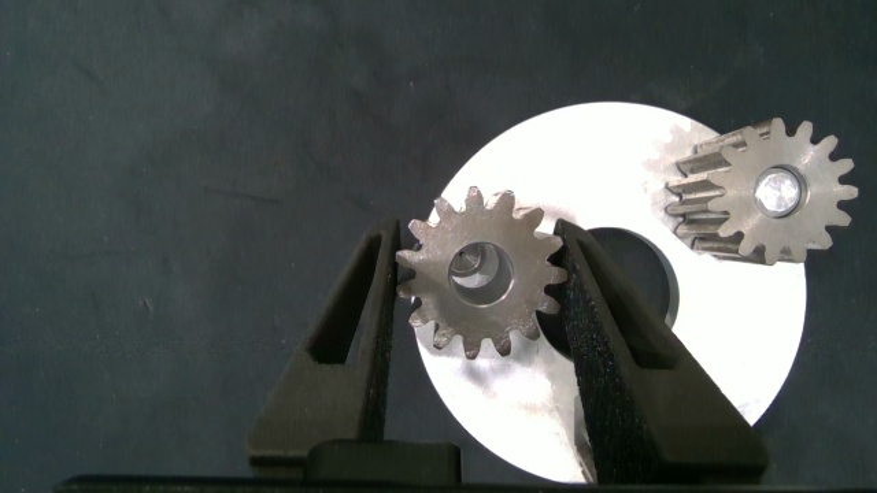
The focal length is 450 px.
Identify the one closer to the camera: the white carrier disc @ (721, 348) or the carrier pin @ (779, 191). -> The carrier pin
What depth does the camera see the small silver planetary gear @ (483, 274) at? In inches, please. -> About 5 in
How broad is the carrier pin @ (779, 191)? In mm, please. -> About 13 mm
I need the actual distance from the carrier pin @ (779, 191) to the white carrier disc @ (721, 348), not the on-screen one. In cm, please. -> About 6 cm
